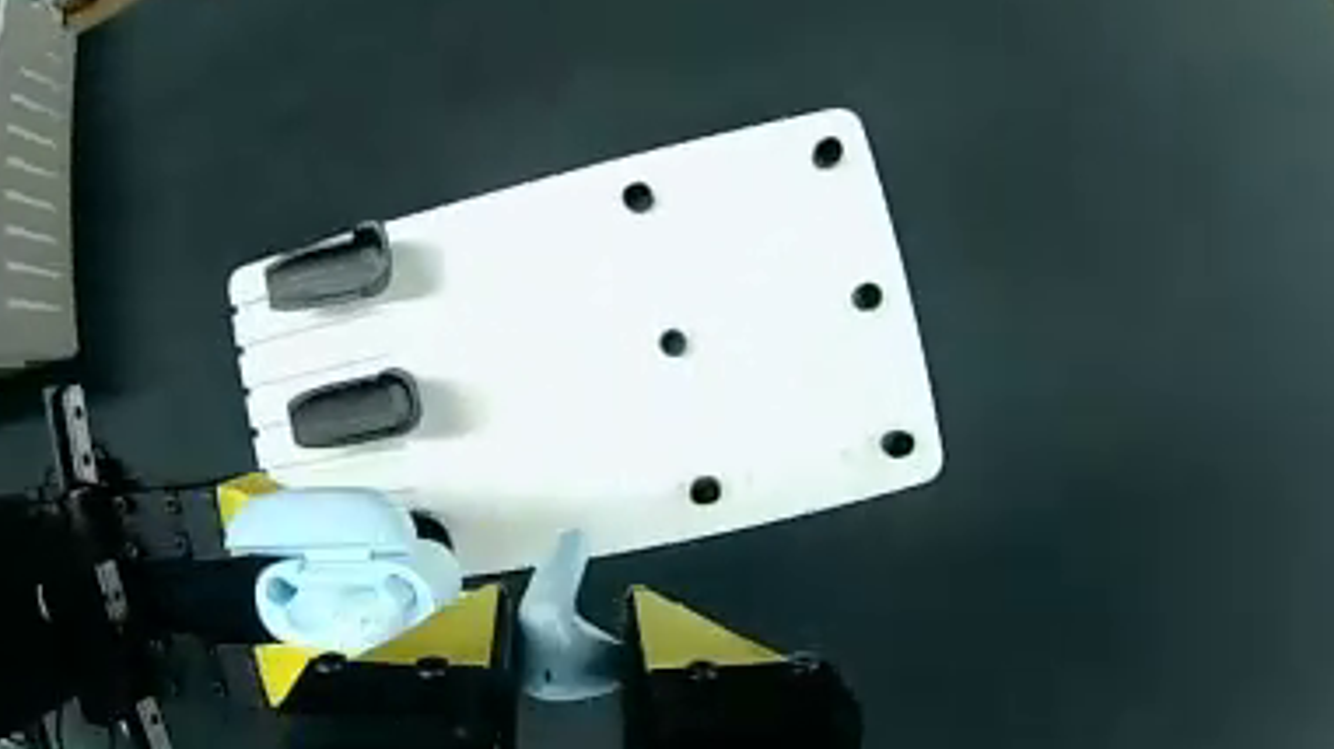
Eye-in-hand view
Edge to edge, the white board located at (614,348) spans 15.8 cm.
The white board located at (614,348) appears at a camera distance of 29.8 cm.
